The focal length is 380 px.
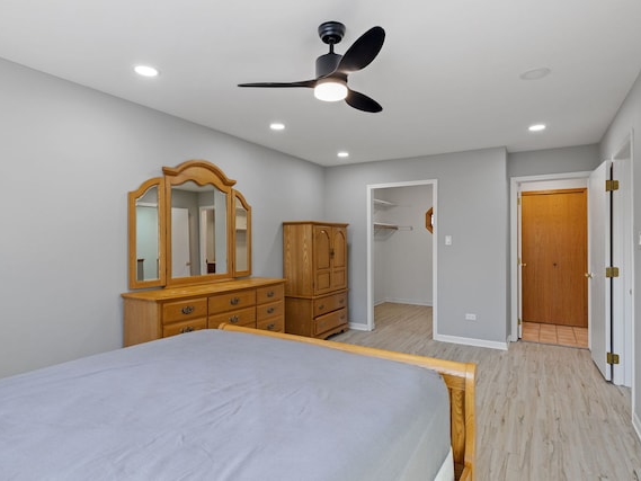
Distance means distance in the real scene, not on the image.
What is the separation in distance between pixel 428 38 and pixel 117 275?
2.82m

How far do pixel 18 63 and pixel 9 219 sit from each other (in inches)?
40.1

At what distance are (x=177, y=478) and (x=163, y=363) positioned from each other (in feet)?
2.98

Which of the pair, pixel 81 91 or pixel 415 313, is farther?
pixel 415 313

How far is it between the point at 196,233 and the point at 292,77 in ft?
5.98

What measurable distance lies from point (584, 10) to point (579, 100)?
1.47 metres

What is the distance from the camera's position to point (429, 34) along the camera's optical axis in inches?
83.2

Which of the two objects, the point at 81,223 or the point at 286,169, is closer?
the point at 81,223

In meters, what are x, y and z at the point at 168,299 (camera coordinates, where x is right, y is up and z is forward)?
(-1.16, -0.45, 2.86)

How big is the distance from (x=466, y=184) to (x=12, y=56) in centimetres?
454

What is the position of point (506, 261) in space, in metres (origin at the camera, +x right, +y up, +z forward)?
(2.26, -0.26, 4.57)

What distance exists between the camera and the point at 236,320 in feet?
11.6

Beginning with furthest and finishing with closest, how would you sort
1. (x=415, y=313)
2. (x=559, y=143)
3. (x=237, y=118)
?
(x=415, y=313) → (x=559, y=143) → (x=237, y=118)

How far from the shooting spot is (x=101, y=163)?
9.56 feet

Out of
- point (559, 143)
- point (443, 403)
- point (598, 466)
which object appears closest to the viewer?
point (443, 403)

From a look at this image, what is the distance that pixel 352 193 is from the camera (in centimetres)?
563

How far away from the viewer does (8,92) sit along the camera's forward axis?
2.40m

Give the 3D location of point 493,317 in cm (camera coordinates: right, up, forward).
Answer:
(213, -94, 461)

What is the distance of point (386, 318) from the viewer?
6326mm

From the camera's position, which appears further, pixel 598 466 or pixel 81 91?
pixel 81 91

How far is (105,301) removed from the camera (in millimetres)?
2925

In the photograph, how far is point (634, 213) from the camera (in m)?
2.59

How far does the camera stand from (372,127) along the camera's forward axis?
3.86 metres
